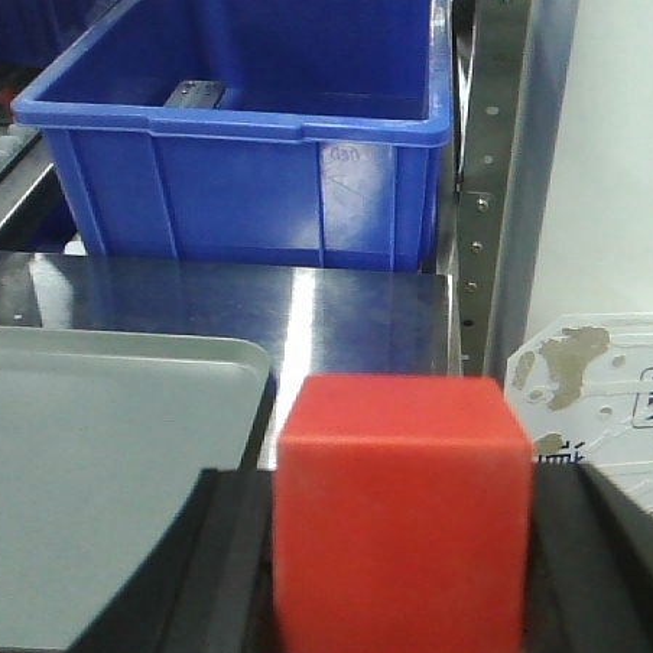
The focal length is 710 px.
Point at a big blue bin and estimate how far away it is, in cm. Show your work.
Position in the image: (312, 165)
Edge pixels: (45, 134), (450, 134)
Apparent size = 450 - 45 = 405 px
True size ≈ 32.1 cm
Distance = focal length * true size / apparent size = 710 * 32.1 / 405 = 56.3 cm
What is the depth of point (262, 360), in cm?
49.2
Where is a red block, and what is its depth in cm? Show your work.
Position in the image: (405, 471)
Edge pixels: (275, 523), (528, 527)
Apparent size = sqrt((528 - 275)^2 + (527 - 523)^2) = 253 px
True size ≈ 3.2 cm
Distance = focal length * true size / apparent size = 710 * 3.2 / 253 = 9.0 cm
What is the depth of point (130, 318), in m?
0.556
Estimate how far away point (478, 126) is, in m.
0.693
